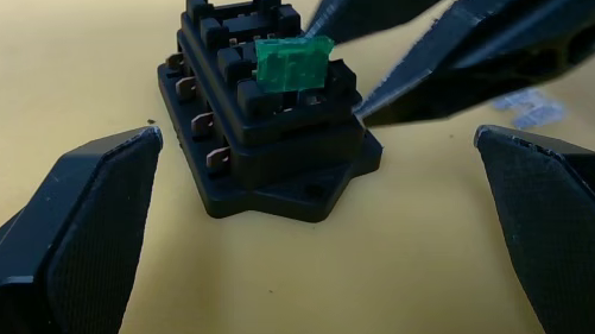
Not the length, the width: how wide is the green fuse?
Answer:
Close to 0.018 metres.
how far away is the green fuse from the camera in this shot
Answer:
About 0.111 metres.
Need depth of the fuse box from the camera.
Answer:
It's 0.113 metres away.
